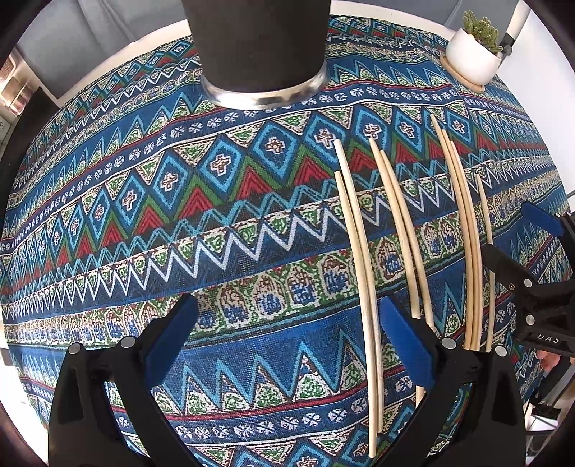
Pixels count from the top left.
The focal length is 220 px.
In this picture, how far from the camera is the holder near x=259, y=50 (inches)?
approx. 4.2 in
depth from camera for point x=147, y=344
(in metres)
approx. 0.064 m
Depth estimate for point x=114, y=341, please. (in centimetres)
approx. 10.5 cm
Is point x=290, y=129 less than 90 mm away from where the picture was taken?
no
